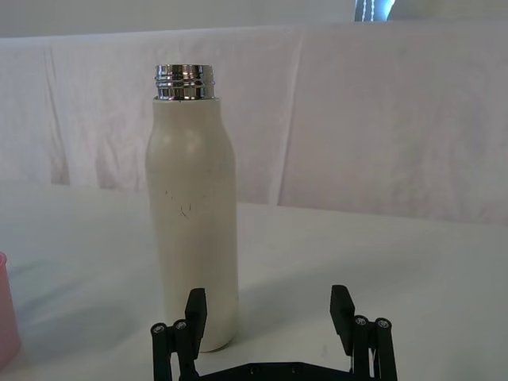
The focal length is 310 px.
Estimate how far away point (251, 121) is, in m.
0.585
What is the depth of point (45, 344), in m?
0.270
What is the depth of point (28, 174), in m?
0.775
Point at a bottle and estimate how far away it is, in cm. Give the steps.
Position in the image: (189, 152)
Edge pixels: (150, 209), (235, 206)
Size in pixels = √((235 - 150)² + (209 - 206)²) = 85 px
Real size ≈ 6.2 cm
Distance from the camera = focal length × real size / size in pixels = 310 × 6.2 / 85 = 22.6 cm
